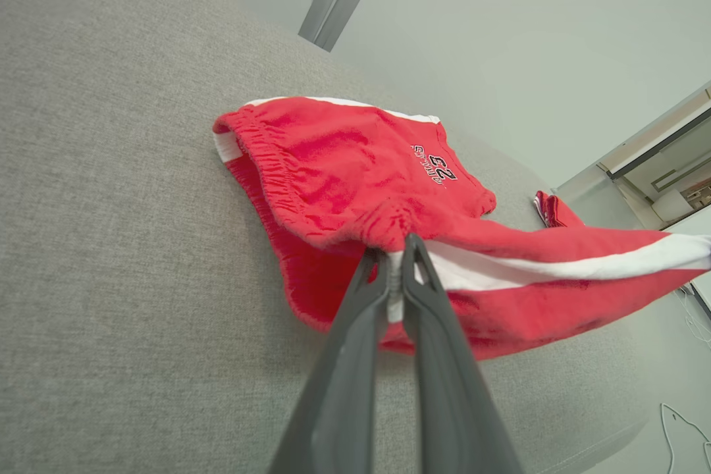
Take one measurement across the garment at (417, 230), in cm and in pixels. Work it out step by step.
Physical size ≈ 30.1 cm
Edge pixels: (251, 199), (686, 282)
Size in pixels = √((686 - 251)² + (282 - 199)²) = 443 px
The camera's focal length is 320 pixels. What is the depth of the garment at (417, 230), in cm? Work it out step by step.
Distance = focal length × physical size / size in pixels = 320 × 30.1 / 443 = 21.7 cm
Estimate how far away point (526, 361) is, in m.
0.294
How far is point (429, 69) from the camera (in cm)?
76.4
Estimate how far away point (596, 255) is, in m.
0.166
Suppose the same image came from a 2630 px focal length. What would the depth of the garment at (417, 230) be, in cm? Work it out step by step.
Distance = focal length × physical size / size in pixels = 2630 × 30.1 / 443 = 178.7 cm
